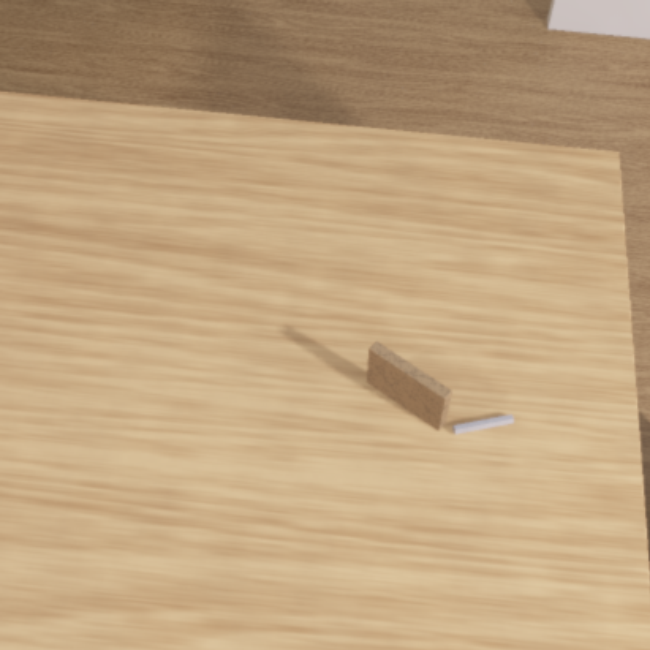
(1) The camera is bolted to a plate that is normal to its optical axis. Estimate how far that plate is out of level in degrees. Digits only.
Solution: 36
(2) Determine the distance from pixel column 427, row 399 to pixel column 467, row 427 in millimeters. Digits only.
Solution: 47
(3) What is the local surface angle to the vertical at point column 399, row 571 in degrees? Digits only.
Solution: 90
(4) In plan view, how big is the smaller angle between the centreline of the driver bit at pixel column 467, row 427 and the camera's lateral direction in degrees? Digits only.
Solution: 12
